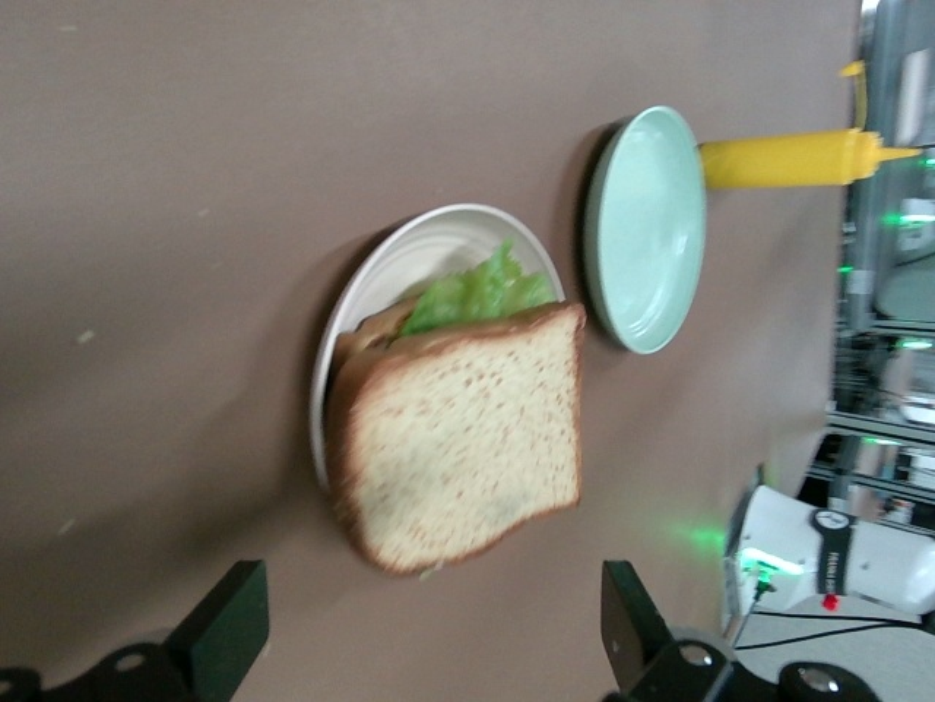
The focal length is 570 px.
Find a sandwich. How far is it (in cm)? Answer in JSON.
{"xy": [459, 446], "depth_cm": 27.1}
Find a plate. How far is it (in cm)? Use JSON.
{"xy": [344, 323], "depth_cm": 26.5}
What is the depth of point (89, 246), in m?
0.196
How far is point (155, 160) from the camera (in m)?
0.209
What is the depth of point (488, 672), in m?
0.415
